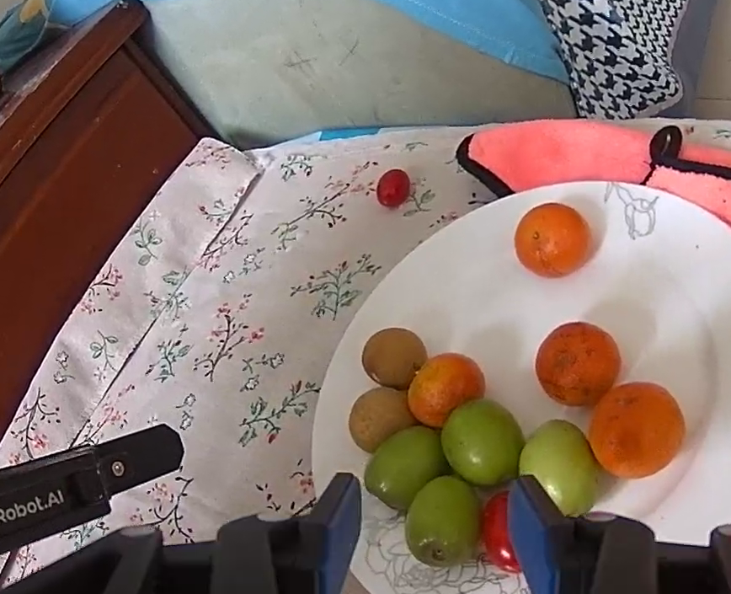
distance camera the surface at [1, 484]
Answer:
Approximately 5.7 inches.
distance camera the surface at [639, 476]
Answer:
Approximately 7.2 inches.
distance camera the surface at [543, 439]
Answer:
Approximately 8.0 inches.
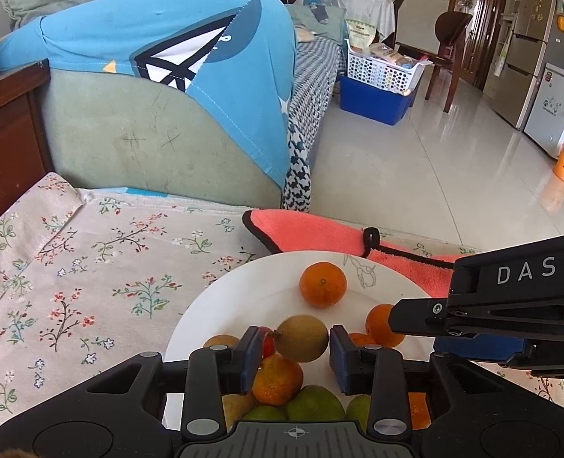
distance camera the surface at [483, 185]
Answer:
Approximately 46.4 inches.
distance camera the surface at [80, 76]
Answer:
Approximately 11.0 inches.
distance camera the surface at [541, 110]
Answer:
Approximately 73.3 inches.
